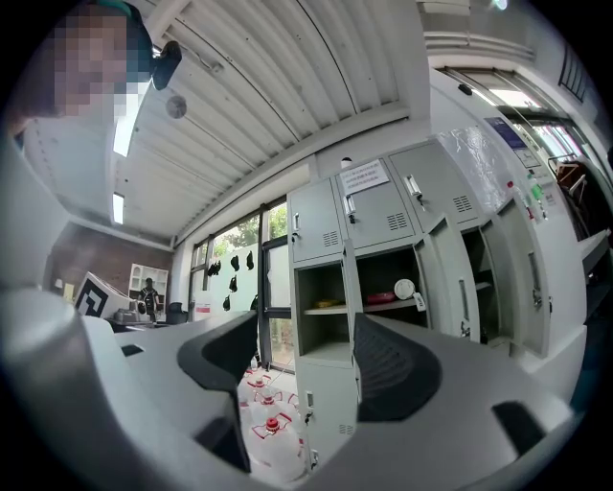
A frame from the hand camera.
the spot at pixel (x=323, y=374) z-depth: 0.50 meters
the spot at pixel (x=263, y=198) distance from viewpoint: 2.07 meters
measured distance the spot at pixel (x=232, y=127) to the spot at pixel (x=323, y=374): 2.20 meters
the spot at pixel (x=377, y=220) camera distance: 0.57 meters
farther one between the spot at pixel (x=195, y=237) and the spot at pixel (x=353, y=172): the spot at pixel (x=195, y=237)
